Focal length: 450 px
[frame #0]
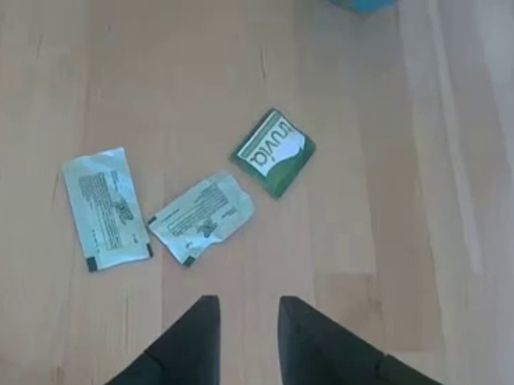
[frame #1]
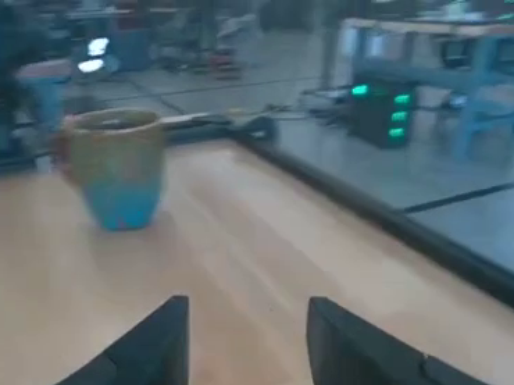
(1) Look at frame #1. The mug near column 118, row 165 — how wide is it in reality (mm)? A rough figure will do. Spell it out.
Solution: one hundred five millimetres
